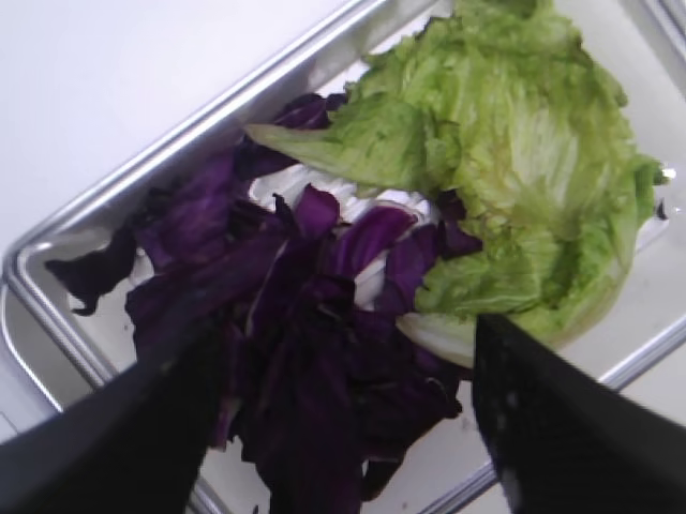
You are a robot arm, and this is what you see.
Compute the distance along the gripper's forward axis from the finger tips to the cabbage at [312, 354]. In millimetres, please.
43
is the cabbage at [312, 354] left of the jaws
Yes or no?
yes
